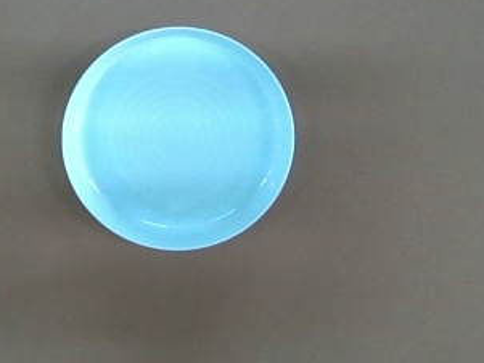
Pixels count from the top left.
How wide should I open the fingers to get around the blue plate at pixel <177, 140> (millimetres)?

186

